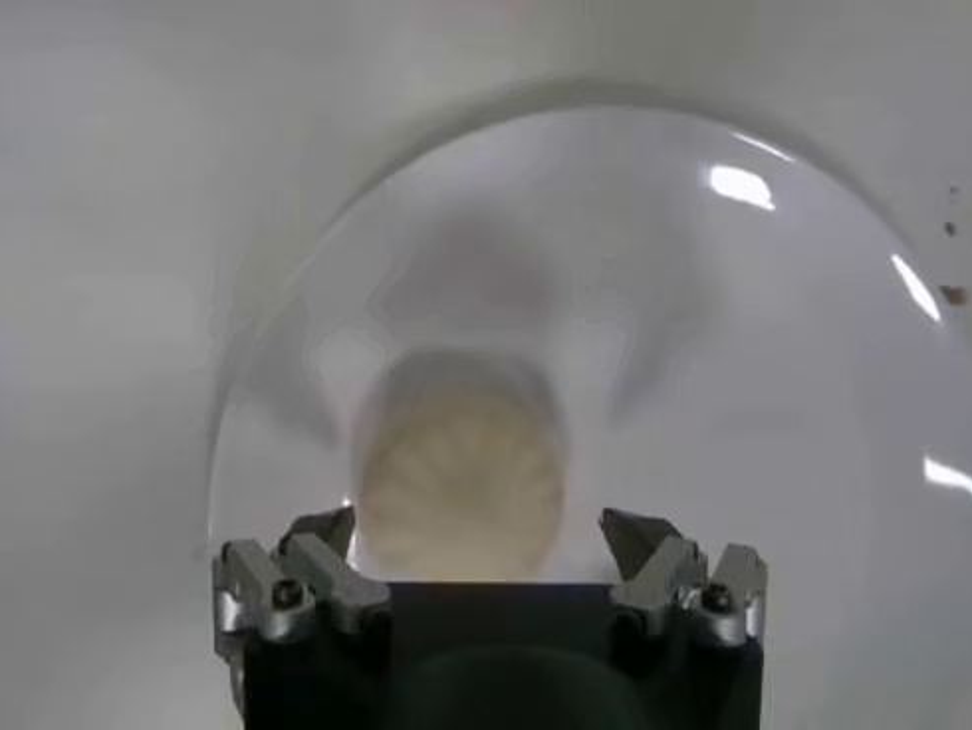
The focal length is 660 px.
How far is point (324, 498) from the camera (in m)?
0.27
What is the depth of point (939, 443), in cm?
27.4
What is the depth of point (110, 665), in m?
0.27
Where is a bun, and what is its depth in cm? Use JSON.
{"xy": [463, 479], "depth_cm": 26.5}
